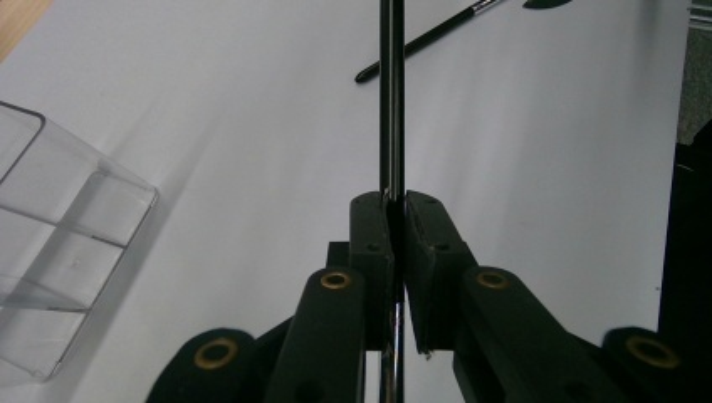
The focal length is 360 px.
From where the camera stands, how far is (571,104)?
0.231 metres

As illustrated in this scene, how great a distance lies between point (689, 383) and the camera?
51mm

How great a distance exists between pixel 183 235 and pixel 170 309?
45mm

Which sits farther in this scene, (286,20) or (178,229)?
(286,20)

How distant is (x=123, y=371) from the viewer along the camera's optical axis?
0.204m

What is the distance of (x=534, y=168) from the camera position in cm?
21.9

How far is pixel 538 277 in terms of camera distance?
197 mm

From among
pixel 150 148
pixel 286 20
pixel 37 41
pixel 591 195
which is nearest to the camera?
pixel 591 195

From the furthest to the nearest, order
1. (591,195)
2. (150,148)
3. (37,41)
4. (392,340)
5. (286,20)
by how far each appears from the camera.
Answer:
1. (37,41)
2. (286,20)
3. (150,148)
4. (591,195)
5. (392,340)

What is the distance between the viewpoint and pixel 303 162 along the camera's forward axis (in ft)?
0.783

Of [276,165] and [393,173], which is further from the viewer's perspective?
[276,165]

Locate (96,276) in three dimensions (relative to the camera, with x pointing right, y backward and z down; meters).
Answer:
(-0.153, -0.213, 0.045)

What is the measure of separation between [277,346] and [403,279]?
1.50 inches

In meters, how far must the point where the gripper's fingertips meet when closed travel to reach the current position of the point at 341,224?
0.110

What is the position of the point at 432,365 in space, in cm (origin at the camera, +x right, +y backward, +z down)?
(4.0, -18.7, 8.5)

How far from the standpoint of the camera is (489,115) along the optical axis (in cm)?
23.5

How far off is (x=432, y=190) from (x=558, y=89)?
109 mm

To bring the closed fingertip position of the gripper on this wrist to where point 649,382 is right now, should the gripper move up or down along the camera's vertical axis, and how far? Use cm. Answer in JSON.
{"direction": "down", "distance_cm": 1.9}

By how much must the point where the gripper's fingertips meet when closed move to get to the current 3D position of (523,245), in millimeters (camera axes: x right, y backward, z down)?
(83, -91, 19)

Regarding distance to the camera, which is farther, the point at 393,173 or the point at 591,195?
the point at 591,195

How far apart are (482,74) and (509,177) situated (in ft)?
0.253

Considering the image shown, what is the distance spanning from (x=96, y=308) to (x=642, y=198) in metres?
0.327

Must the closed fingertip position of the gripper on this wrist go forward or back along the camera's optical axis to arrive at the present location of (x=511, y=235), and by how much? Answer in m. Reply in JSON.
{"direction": "forward", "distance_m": 0.094}

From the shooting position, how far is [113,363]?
0.675 feet

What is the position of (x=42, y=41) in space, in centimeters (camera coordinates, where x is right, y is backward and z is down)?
(-26.7, -30.9, -13.6)

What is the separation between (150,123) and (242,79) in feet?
0.244

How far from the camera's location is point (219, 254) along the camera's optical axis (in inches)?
8.75
